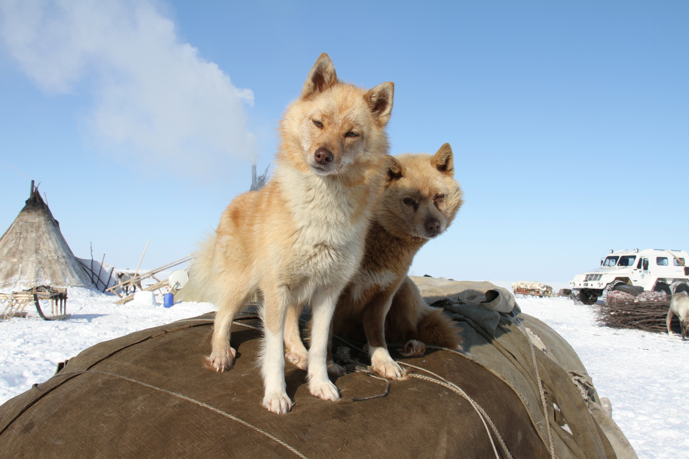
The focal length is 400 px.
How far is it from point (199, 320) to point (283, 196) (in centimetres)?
143

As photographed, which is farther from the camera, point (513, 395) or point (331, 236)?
point (513, 395)

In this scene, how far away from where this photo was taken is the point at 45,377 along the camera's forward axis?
561 centimetres

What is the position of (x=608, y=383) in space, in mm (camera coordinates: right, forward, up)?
(4776, 7195, -2783)

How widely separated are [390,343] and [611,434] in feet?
7.54

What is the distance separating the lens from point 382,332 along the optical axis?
306cm

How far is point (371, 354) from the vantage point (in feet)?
9.64

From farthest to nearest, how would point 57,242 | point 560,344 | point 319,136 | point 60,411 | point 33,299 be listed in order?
point 57,242 > point 33,299 > point 560,344 > point 319,136 > point 60,411

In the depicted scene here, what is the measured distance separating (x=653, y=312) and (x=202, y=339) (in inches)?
615

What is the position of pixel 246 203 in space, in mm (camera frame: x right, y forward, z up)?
(-798, 3240, 212)

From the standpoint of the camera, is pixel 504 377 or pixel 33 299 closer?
pixel 504 377

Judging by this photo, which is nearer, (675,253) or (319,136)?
(319,136)

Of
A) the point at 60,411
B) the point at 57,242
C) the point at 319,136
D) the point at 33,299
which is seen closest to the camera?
the point at 60,411

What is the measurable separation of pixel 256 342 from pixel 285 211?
105 cm

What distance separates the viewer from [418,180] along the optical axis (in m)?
3.65

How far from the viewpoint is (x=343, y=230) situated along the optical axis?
257cm

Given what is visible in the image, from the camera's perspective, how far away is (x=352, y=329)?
350cm

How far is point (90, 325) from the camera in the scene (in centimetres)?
1017

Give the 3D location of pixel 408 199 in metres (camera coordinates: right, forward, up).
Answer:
(0.56, 3.52, 0.27)

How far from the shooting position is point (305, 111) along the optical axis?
281 cm

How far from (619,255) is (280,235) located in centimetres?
2526

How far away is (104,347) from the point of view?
269 cm

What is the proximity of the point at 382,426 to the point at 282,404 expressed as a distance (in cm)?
54
